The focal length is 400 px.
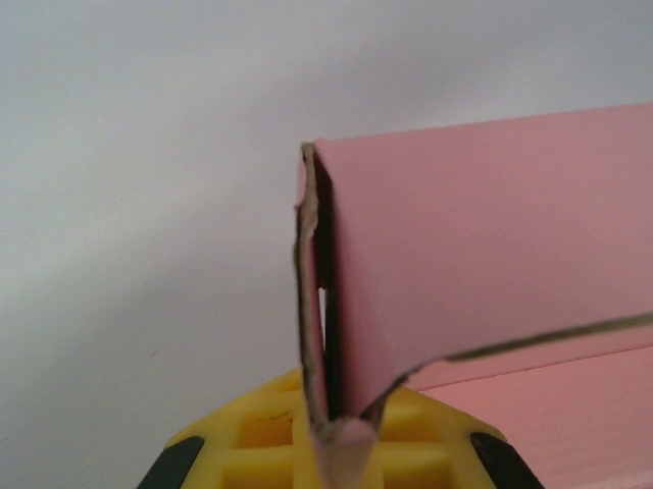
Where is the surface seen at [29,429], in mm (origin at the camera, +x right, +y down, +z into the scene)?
(-92, 58, 124)

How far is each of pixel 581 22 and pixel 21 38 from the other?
0.420m

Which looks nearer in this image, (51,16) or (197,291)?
(197,291)

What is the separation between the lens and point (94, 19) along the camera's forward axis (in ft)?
0.973

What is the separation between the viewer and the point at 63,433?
0.123 metres

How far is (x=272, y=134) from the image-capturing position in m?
0.218

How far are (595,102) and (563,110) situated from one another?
1.10 inches

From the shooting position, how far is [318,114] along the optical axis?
0.755 feet

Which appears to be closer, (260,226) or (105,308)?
(105,308)

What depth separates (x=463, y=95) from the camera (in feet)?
0.812

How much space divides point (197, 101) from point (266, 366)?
169mm

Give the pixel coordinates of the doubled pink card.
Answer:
[337,336]

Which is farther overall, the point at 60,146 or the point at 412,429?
the point at 60,146

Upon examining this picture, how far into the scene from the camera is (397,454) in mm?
58

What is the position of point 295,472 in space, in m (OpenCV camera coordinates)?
(-0.004, 0.032, 0.056)

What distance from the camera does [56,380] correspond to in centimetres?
13.3

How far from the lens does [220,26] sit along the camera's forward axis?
11.59 inches

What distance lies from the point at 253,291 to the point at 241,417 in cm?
8.8
